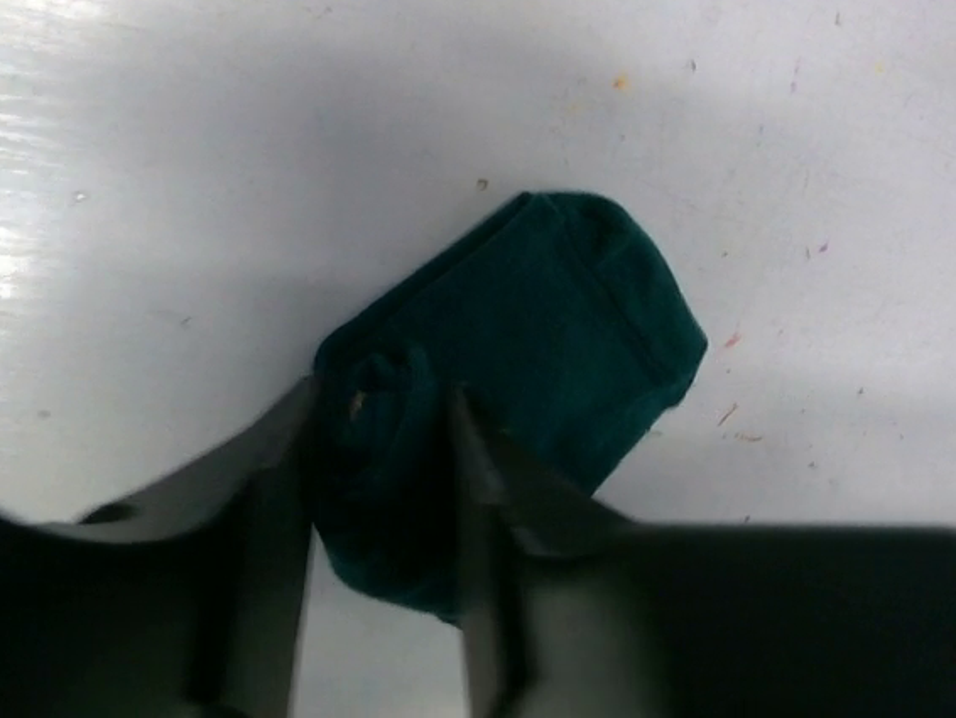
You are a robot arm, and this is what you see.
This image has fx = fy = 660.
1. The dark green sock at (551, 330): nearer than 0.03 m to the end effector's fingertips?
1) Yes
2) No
2)
